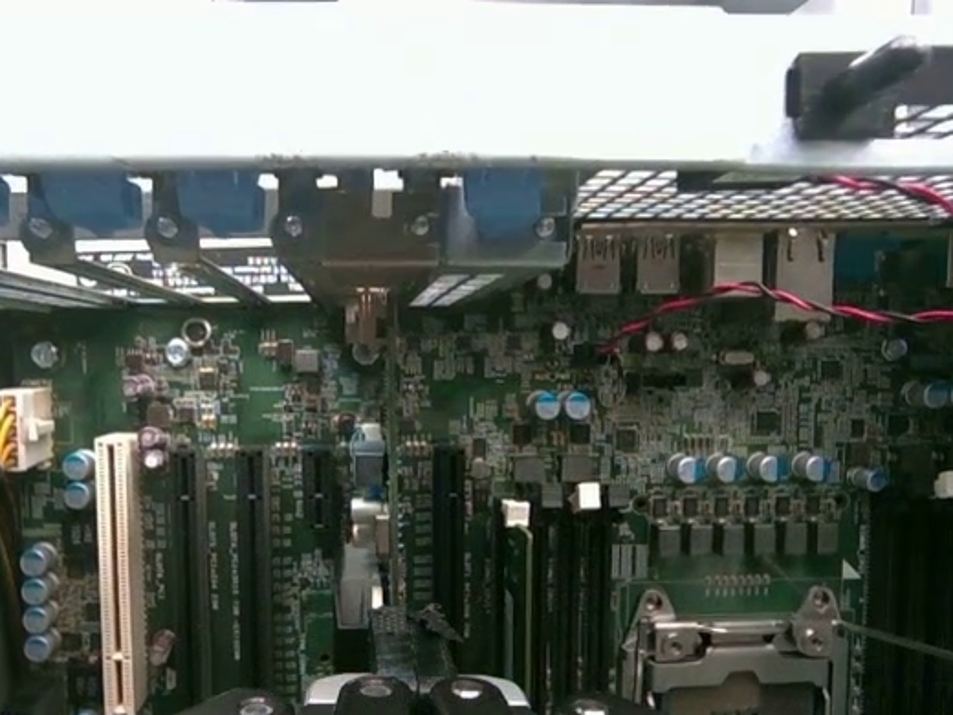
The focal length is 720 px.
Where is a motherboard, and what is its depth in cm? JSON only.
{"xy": [605, 506], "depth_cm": 21.5}
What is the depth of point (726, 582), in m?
0.234
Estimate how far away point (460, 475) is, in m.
0.226
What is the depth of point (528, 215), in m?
0.109
